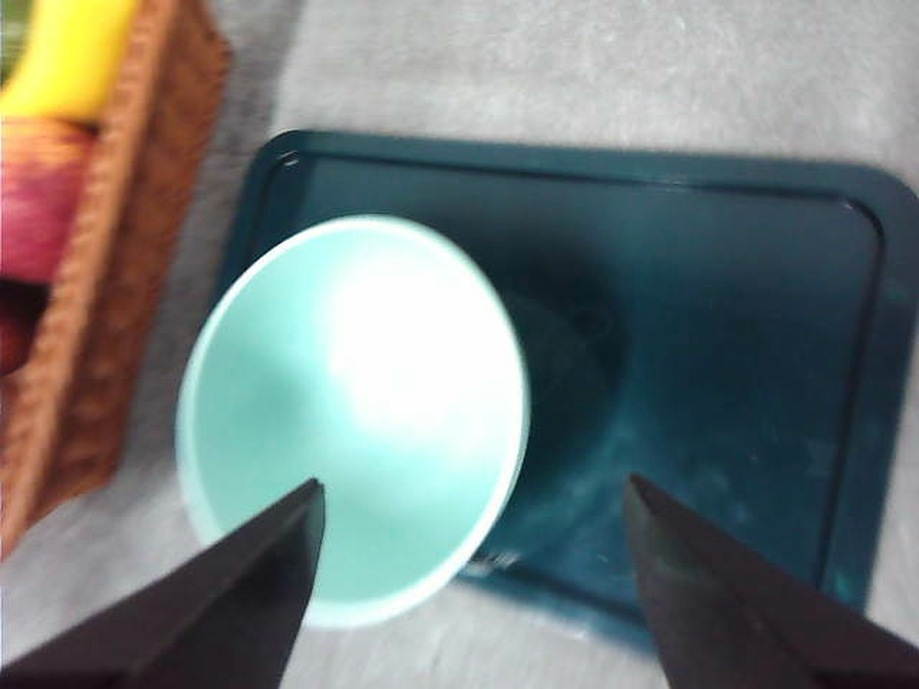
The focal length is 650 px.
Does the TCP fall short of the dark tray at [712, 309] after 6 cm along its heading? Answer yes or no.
Yes
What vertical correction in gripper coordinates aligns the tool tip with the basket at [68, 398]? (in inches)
Down 1.6 in
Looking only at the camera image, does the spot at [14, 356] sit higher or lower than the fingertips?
Higher
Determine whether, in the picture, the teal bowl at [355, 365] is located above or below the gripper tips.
Above
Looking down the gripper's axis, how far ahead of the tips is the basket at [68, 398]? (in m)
About 0.128 m
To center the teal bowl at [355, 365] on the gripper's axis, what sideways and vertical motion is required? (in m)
Left 0.046 m, down 0.029 m
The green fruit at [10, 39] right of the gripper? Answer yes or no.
No
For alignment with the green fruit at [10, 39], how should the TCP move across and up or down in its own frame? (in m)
Left 0.217 m, up 0.096 m
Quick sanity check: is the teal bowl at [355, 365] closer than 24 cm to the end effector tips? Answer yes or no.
Yes
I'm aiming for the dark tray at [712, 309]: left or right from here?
Right
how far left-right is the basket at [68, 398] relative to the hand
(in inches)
Left 6.3 in
